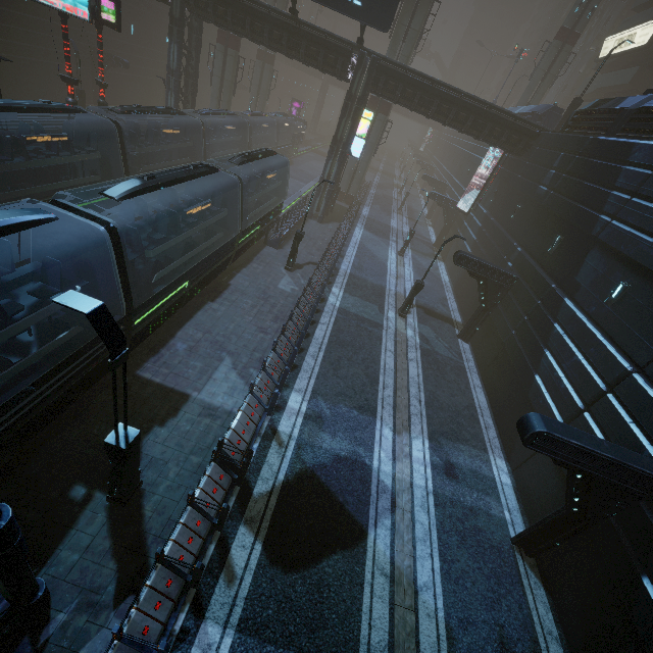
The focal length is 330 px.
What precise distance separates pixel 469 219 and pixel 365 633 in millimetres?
29974

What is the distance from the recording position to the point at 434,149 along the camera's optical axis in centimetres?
7006

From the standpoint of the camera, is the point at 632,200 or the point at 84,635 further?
the point at 632,200

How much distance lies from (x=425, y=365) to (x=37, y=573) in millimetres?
15509

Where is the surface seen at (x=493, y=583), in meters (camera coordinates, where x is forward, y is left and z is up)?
(9.50, -4.85, -7.47)

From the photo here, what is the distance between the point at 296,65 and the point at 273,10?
55998 millimetres

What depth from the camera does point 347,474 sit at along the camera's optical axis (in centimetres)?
1062

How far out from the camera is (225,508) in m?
7.47

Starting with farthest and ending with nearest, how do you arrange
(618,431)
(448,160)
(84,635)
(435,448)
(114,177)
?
1. (448,160)
2. (114,177)
3. (435,448)
4. (618,431)
5. (84,635)

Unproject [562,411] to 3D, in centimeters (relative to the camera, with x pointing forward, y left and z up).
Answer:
(1168, -845, -305)

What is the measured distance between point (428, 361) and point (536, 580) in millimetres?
9534

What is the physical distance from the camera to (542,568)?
10.4 meters

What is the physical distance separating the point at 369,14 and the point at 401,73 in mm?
3980

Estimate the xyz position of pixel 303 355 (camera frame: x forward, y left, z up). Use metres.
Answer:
(14.45, 1.02, -1.29)

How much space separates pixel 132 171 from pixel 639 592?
85.6 feet

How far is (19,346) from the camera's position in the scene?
8.66 m

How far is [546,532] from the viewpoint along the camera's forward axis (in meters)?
10.0

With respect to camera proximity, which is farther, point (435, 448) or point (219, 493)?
point (435, 448)

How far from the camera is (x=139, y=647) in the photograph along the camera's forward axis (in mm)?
5891

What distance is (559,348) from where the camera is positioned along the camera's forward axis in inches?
512

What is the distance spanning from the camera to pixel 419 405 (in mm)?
14477

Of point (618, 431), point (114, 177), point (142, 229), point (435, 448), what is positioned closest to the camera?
point (618, 431)

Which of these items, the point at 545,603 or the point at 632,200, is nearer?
the point at 545,603
